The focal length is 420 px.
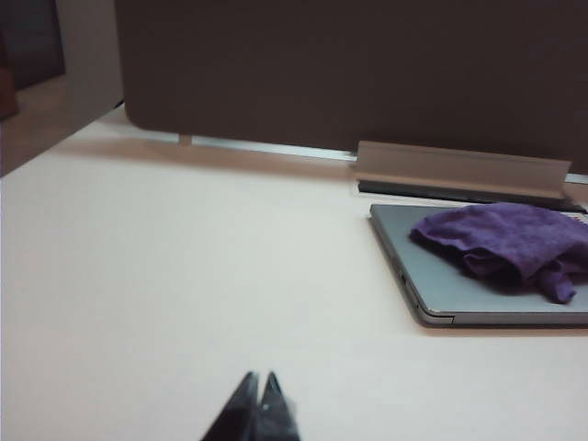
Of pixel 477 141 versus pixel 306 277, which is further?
pixel 477 141

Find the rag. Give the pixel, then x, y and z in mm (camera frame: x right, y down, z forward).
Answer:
[506,240], at (219, 20, 447)

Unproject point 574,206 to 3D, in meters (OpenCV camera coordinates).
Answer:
(0.467, -0.026, 0.718)

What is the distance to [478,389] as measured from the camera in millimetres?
341

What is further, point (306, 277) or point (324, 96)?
point (324, 96)

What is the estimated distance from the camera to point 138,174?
0.65 meters

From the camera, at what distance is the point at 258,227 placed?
0.54 meters

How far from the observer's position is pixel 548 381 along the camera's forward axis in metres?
0.35

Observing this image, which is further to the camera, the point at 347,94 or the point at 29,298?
the point at 347,94

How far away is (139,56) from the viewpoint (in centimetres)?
70.1

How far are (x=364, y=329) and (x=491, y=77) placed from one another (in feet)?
1.72

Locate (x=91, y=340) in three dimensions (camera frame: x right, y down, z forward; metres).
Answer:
(-0.175, 0.099, 0.348)

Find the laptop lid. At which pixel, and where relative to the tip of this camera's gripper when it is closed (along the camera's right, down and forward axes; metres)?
(441, 280), offset (0.155, 0.024, 0.342)

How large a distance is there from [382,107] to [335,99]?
0.08m

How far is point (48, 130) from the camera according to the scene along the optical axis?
260.4 centimetres

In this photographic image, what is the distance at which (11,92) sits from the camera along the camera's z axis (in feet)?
9.01

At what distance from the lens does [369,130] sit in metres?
0.75

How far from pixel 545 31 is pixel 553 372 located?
546mm

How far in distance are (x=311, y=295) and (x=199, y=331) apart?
0.388 feet
